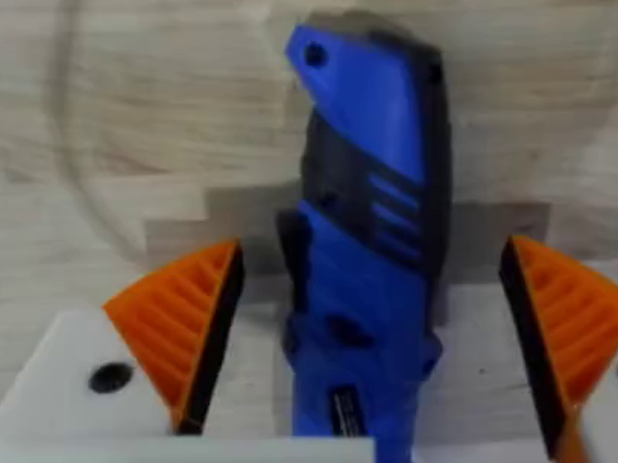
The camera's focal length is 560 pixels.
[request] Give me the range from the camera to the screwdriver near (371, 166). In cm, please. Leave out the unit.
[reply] 15.5
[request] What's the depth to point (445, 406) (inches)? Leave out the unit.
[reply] 9.3
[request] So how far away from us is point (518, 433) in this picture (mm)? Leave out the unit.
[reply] 242
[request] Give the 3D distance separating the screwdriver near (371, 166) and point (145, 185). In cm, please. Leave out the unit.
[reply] 8.6
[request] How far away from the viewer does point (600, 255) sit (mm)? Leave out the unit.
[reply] 203
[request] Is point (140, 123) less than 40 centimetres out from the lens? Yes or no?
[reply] yes
